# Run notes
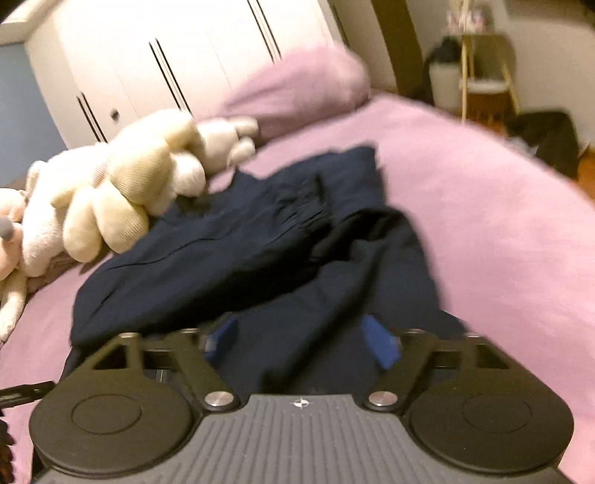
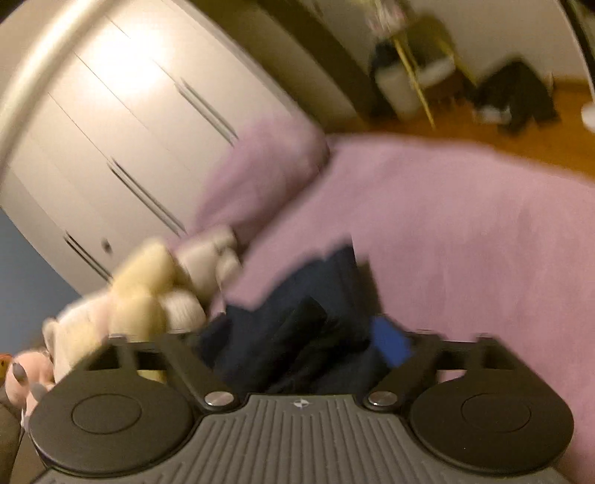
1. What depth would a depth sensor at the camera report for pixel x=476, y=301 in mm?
about 202 millimeters
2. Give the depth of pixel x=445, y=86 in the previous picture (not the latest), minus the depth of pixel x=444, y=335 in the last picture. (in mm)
1389 millimeters
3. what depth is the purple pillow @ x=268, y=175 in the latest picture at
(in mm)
about 683 millimeters
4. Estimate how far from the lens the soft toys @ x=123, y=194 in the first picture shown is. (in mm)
about 526 millimeters
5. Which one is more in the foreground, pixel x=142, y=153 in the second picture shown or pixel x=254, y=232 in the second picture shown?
pixel x=254, y=232 in the second picture shown
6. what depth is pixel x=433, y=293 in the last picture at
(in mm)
about 244 millimeters
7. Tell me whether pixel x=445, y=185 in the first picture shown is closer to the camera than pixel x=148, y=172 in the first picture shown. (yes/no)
yes
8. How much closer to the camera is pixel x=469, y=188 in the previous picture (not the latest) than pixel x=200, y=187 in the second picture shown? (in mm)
1648 millimeters
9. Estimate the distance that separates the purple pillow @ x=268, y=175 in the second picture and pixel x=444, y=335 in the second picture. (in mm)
about 583 millimeters
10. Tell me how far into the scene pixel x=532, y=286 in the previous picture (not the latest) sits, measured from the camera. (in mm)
about 162 millimeters
